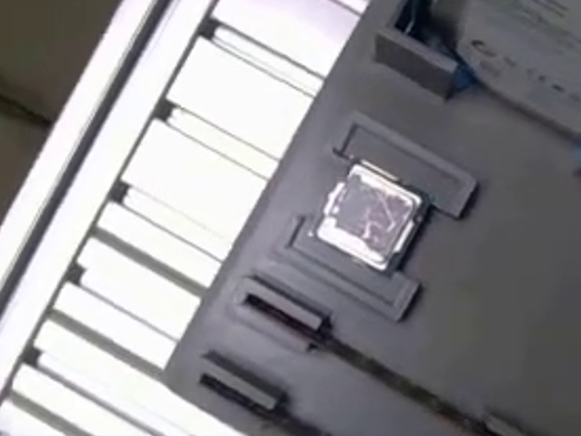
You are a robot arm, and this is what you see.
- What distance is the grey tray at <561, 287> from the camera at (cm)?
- ~32.9 centimeters
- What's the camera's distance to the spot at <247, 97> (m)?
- ~0.361 meters
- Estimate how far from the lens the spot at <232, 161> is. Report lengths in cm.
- ~36.0 centimeters
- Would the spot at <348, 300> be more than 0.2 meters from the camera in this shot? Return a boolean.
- true
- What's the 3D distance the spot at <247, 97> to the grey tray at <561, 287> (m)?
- ~0.152 meters
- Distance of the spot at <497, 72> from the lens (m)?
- ~0.312 meters
